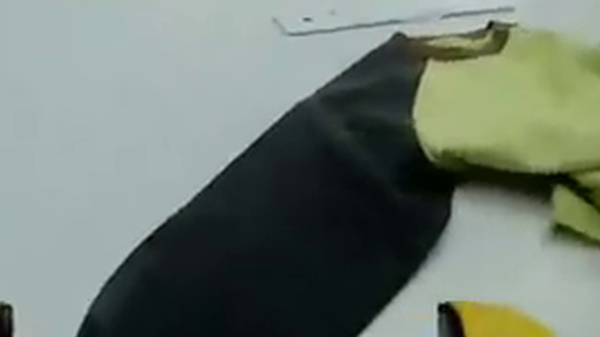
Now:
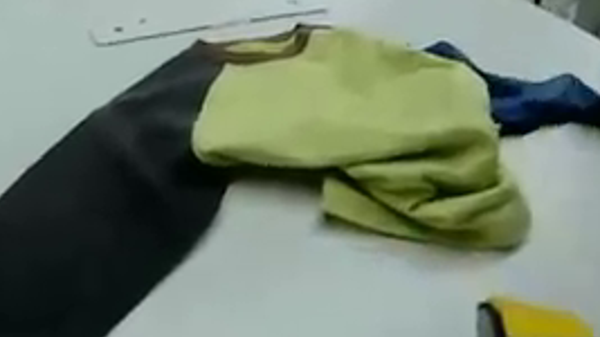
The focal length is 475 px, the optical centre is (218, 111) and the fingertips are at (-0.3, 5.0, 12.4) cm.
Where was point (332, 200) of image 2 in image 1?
[563, 210]
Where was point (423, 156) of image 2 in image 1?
out of view
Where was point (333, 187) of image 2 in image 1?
[563, 196]
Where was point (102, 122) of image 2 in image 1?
[313, 117]
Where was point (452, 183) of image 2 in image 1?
out of view
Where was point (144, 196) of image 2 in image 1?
[371, 198]
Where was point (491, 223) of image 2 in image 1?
out of view
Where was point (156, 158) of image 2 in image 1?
[377, 158]
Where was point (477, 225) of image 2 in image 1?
out of view
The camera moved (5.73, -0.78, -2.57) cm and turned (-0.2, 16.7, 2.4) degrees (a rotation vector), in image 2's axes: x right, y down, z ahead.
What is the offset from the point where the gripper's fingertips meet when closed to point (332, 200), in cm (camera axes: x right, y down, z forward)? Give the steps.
Same point in image 1: (563, 210)
Lens distortion: too large to triangulate
Depth: about 28.6 cm
Right of the camera: about 7.1 cm
Down from the camera: about 5.5 cm
From the fingertips = (right, down, depth) - fingertips = (7.1, 5.5, 28.6) - (-0.3, 5.0, 12.4) = (7.4, 0.5, 16.2) cm
Between the fingers? no
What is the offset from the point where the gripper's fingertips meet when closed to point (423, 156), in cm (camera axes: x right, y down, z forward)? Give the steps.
Same point in image 1: out of view, so can't triangulate
Depth: about 27.9 cm
Right of the camera: about 12.9 cm
Down from the camera: about 2.8 cm
From the fingertips = (right, down, depth) - fingertips = (12.9, 2.8, 27.9) - (-0.3, 5.0, 12.4) = (13.2, -2.2, 15.5) cm
Between the fingers? no
